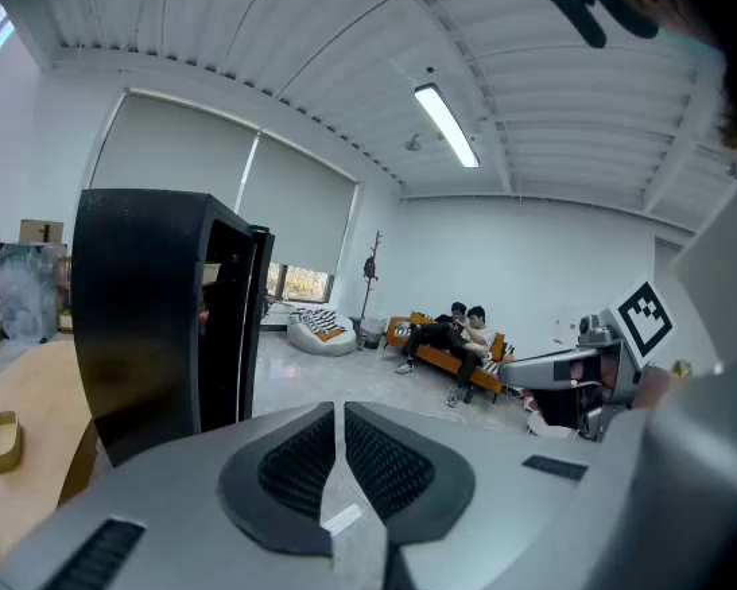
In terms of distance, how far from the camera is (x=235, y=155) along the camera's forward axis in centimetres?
179.5

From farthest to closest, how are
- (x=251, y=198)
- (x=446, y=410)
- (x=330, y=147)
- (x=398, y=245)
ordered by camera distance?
(x=398, y=245), (x=330, y=147), (x=251, y=198), (x=446, y=410)

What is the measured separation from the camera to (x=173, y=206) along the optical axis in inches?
8.91

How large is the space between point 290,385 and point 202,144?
266.7 cm

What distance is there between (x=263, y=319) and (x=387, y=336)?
5.948ft

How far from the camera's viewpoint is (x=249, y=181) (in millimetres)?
2005

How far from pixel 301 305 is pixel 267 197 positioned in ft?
5.038

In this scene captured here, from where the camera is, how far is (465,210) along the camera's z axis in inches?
120.72

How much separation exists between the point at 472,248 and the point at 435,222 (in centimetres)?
76.9

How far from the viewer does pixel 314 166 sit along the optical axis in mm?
2535

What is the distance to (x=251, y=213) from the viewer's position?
2.115 meters

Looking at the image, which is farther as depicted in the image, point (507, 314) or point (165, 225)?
point (507, 314)

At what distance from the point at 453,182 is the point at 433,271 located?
1.501 m

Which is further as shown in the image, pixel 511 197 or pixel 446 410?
pixel 511 197

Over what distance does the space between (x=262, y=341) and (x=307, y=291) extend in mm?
1178

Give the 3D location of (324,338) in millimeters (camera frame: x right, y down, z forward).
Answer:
(-522, 521, 2330)

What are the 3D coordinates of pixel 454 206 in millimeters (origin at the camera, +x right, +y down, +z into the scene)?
(1442, -1453, 3180)

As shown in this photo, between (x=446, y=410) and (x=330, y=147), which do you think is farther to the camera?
(x=330, y=147)

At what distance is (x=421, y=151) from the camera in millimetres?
2477

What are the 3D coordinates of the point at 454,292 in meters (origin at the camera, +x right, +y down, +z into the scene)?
(1.342, -0.038, 3.108)

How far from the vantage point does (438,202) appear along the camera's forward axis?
3.353 m

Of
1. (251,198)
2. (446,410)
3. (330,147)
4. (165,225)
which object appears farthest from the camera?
(330,147)

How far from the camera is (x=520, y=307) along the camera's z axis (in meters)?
2.537
